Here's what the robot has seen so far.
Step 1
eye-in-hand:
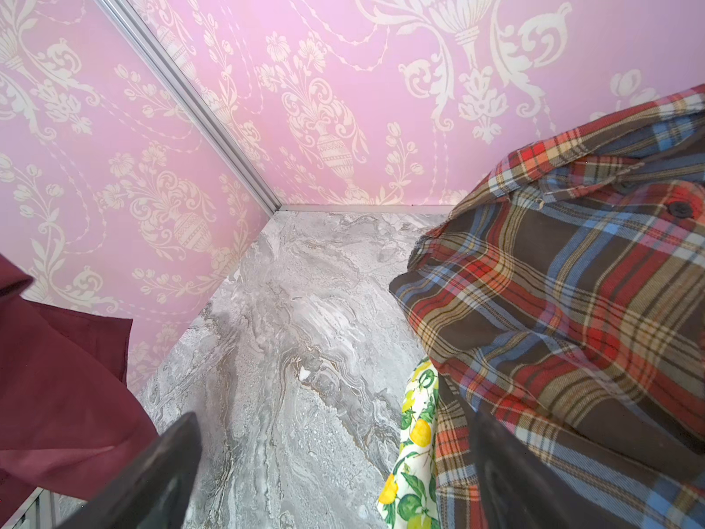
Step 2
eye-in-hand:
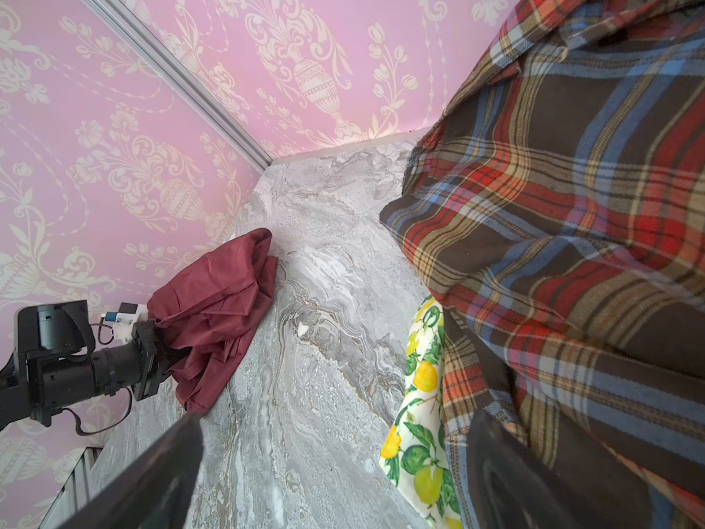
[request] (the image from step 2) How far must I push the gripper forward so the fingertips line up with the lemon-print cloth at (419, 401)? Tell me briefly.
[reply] Around 93mm forward.
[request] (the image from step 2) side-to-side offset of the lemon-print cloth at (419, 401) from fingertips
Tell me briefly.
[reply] Estimate: 68mm right.
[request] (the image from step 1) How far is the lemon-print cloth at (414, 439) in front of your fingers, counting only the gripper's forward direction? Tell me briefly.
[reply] 109mm or so.
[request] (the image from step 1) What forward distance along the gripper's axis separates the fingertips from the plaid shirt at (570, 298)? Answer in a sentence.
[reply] I'd say 118mm.
